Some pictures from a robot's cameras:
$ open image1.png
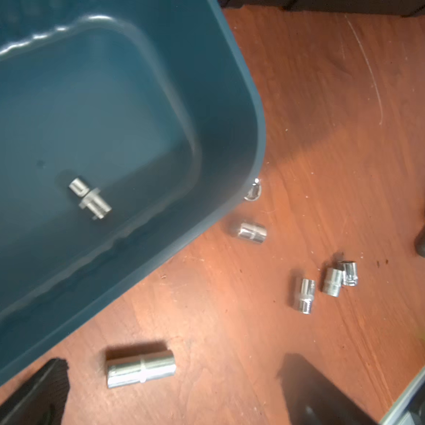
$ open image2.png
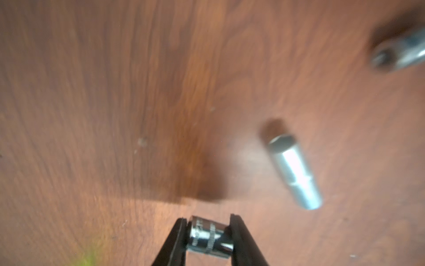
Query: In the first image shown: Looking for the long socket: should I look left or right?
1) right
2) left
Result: 2) left
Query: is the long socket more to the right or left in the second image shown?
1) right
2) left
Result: 1) right
